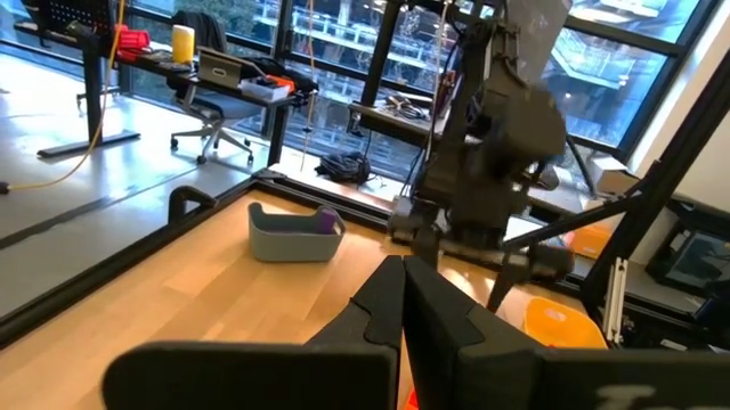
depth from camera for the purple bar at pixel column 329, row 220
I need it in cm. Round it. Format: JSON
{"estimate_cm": 63}

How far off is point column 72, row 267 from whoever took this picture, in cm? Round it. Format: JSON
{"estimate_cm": 159}

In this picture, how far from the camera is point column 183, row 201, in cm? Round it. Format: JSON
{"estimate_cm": 65}

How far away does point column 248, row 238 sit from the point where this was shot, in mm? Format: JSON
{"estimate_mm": 626}

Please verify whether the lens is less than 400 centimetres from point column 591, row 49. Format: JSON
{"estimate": true}

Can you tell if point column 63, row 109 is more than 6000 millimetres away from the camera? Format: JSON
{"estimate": false}

